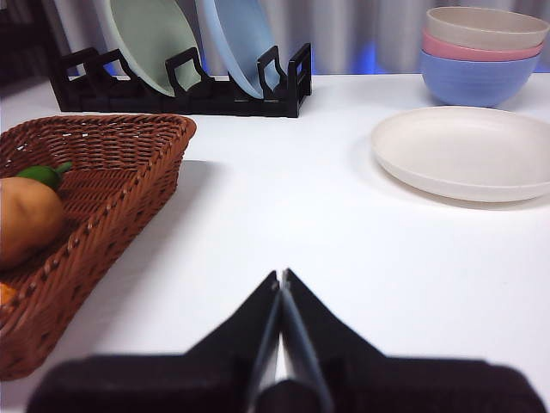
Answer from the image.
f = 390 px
Question: Checking: how far is pixel <361, 185> from my camera right now? Report lengths in cm.
Answer: Roughly 38.7 cm.

Question: Please determine whether pixel <436, 194> is closer to the camera than pixel <445, 350>.
Answer: no

Question: Compute the depth of pixel <473, 344> in camera coordinates. Report lengths in cm.
Answer: About 22.7 cm from the camera.

